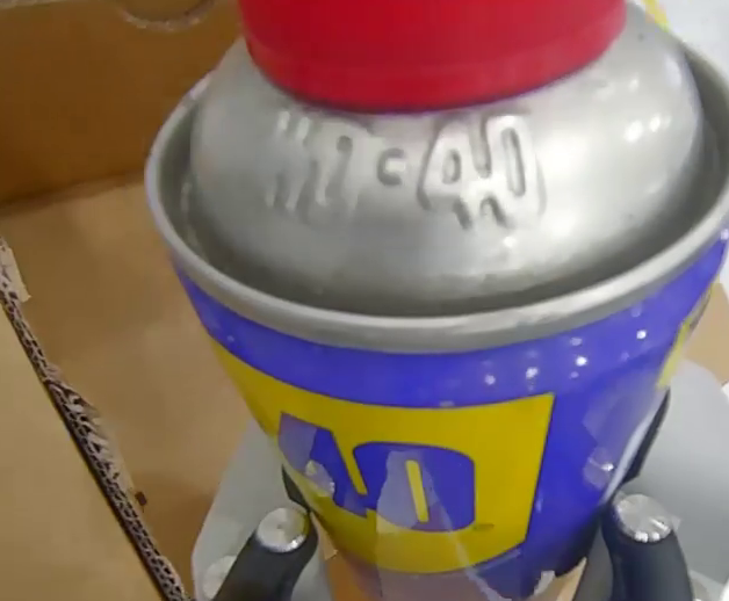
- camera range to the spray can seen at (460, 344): 4.9 cm.
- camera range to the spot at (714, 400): 9.1 cm.
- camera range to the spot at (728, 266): 177.7 cm.
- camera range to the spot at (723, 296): 32.5 cm.
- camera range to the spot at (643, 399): 6.3 cm.
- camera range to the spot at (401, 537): 7.6 cm.
